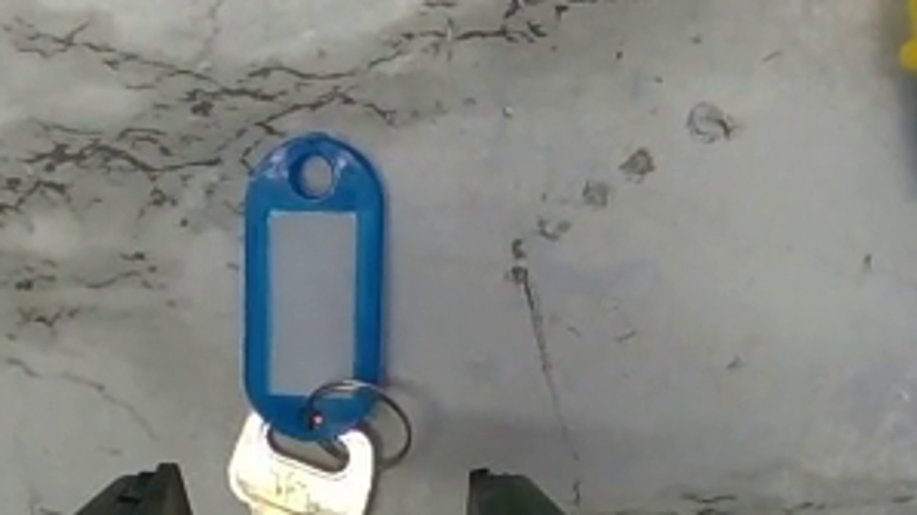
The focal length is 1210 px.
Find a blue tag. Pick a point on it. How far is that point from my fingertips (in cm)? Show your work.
Where the fingertips would meet: at (320, 504), depth ≈ 14.9 cm
Blue tag: at (314, 213), depth ≈ 19.1 cm
Ahead = object depth − fingertip depth = 19.1 − 14.9 = 4.2 cm
Right of the fingertips ≈ -0.3 cm
Down from the fingertips ≈ -4.1 cm
Distance = √(ahead² + right² + down²) = √(4.2² + (-0.3)² + (-4.1)²) = 5.9 cm
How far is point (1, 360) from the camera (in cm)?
21.1
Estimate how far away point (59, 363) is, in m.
0.209
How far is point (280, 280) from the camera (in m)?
0.194
